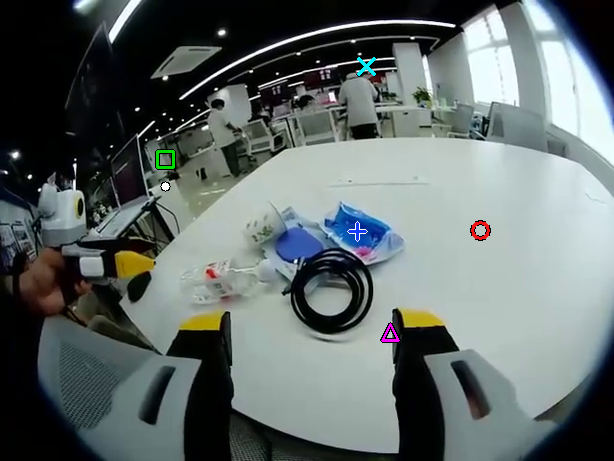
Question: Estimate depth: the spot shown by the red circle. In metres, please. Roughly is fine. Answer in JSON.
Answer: {"estimate_m": 0.29}

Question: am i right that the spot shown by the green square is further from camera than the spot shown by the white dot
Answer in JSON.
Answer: {"estimate": true}

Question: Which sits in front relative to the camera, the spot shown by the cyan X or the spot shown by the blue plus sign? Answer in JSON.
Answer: {"estimate": "spot shown by the blue plus sign"}

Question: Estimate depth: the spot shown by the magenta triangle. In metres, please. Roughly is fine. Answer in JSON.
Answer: {"estimate_m": 0.21}

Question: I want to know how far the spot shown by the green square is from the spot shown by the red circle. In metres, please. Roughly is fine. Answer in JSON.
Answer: {"estimate_m": 6.58}

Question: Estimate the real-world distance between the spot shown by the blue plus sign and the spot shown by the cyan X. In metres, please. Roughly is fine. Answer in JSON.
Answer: {"estimate_m": 6.26}

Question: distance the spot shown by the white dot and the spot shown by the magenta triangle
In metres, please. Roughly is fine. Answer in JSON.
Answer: {"estimate_m": 2.21}

